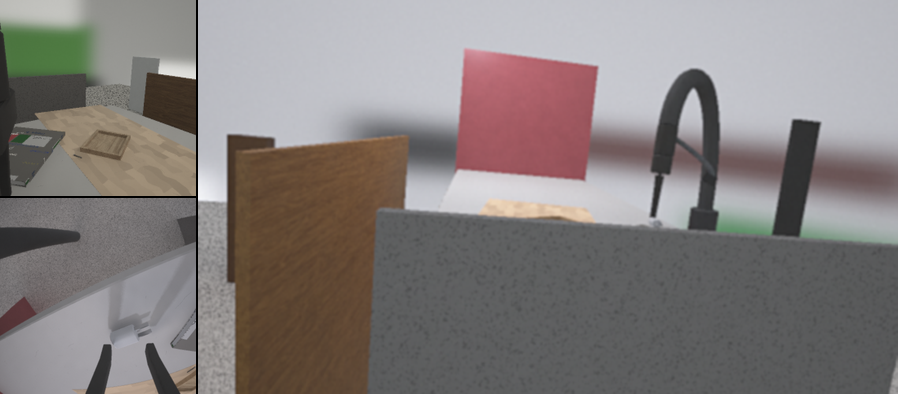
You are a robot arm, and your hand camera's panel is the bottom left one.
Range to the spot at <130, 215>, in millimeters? 840 mm
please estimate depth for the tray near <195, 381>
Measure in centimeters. 22.3 cm
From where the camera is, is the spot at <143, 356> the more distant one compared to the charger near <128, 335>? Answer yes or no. yes
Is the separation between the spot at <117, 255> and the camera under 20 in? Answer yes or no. no
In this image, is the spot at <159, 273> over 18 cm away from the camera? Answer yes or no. no
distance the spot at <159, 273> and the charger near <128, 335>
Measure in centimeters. 7.8 cm
